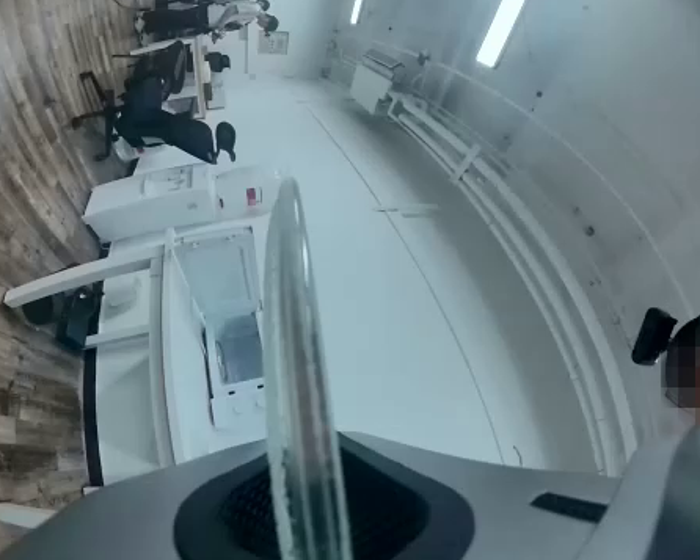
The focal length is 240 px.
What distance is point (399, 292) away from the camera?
155.9 centimetres

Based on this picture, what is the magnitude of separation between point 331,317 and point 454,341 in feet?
2.628

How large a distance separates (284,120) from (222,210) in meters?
2.071

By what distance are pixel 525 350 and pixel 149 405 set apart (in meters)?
2.383

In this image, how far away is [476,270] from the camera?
6.274 ft

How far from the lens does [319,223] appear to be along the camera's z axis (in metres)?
1.753

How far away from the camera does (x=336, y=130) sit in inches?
111.56

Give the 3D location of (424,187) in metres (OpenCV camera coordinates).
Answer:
(0.776, -0.960, 2.441)

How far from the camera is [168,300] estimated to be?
0.512 metres

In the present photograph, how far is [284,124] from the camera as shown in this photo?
271.3 cm

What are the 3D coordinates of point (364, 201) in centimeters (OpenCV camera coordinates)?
(13.5, -67.1, 204.4)

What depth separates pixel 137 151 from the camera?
1542 millimetres

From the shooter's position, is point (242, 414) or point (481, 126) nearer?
point (242, 414)

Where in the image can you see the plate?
(303, 440)

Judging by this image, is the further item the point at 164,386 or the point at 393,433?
the point at 393,433

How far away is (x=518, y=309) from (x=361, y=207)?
5.028 feet

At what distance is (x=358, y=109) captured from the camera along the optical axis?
139.65 inches
